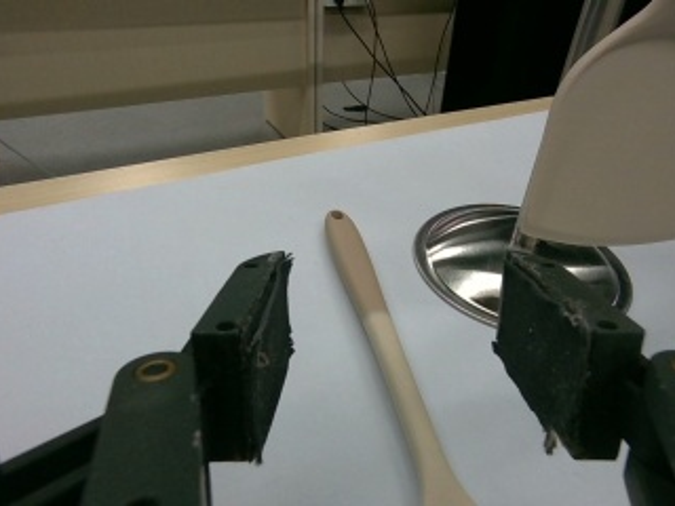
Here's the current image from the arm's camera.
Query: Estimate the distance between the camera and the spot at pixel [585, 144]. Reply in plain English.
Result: The spot at pixel [585, 144] has a depth from the camera of 19.6 cm.
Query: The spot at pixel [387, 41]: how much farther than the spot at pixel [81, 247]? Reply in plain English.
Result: The distance from the camera to the spot at pixel [387, 41] minus the distance to the spot at pixel [81, 247] comes out to 133.0 cm.
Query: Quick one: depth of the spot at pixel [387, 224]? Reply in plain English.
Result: In camera coordinates, the spot at pixel [387, 224] has a depth of 35.4 cm.
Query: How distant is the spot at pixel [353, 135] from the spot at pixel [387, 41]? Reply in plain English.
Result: Going straight from the spot at pixel [387, 41] to the spot at pixel [353, 135] covers 130.6 cm.
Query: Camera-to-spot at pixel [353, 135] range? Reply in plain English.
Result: Measured from the camera, the spot at pixel [353, 135] is 52.0 cm away.
